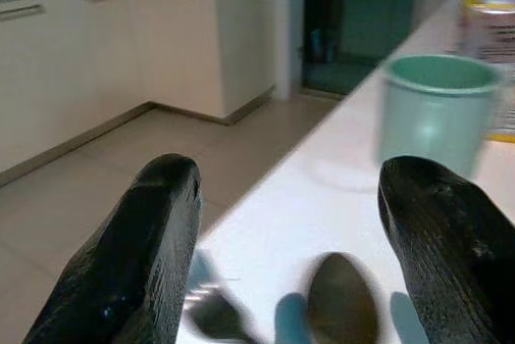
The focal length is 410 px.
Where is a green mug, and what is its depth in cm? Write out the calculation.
Pixel: (441, 96)
Edges: (384, 103), (489, 121)
Apparent size = sqrt((489 - 384)^2 + (121 - 103)^2) = 107 px
Real size ≈ 6.9 cm
Distance = focal length * real size / apparent size = 410 * 6.9 / 107 = 26.4 cm
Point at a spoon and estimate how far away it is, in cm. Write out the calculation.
Pixel: (342, 308)
Edges: (313, 335), (375, 304)
Apparent size = sqrt((375 - 313)^2 + (335 - 304)^2) = 69 px
Real size ≈ 3.4 cm
Distance = focal length * real size / apparent size = 410 * 3.4 / 69 = 20.2 cm
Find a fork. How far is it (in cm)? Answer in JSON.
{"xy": [214, 315], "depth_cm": 20.6}
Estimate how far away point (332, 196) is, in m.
0.297
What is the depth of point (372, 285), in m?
0.219
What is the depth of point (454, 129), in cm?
26.5
